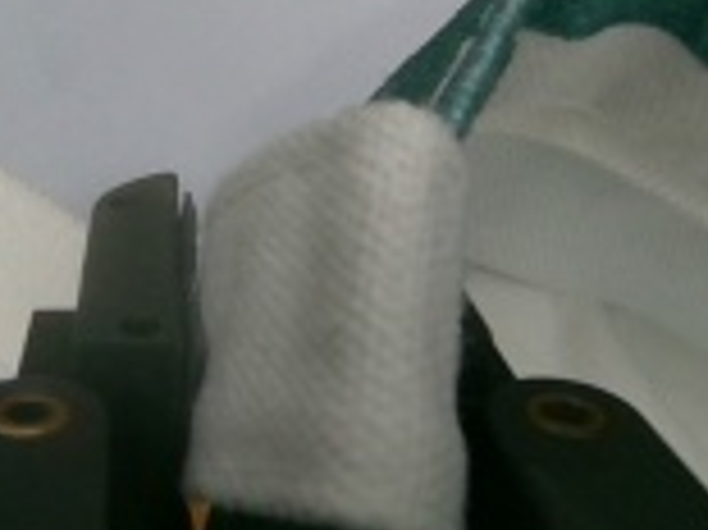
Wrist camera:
pixel <148, 303>-pixel <43, 139> closer to camera: pixel <148, 303>
camera-nearest of pixel <107, 70> and pixel <395, 454>: pixel <395, 454>
pixel <523, 450> camera depth: 7 centimetres
3D distance between pixel <29, 427> and pixel <523, 450>: 3 centimetres
